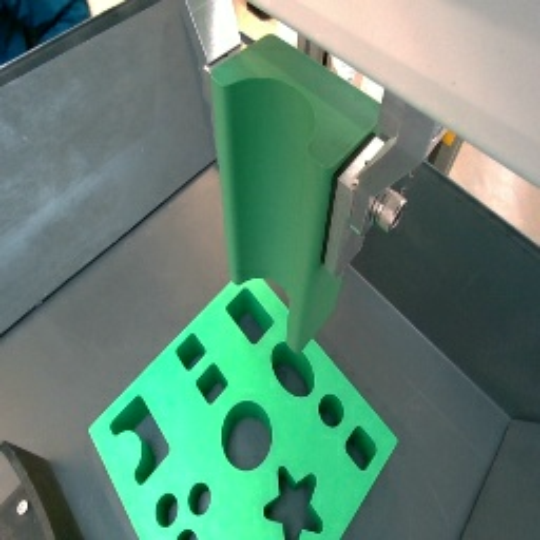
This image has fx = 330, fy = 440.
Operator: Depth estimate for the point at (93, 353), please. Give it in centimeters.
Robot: Depth: 43.6 centimeters.
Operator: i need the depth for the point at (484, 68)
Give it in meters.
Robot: Approximately 0.061 meters.
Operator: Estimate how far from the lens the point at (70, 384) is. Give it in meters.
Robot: It's about 0.418 meters away.
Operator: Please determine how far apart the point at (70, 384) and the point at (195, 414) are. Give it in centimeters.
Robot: Just about 18.5 centimeters.
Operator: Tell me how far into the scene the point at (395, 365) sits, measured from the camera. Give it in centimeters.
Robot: 42.5 centimeters, roughly.
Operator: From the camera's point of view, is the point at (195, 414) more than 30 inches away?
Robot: no
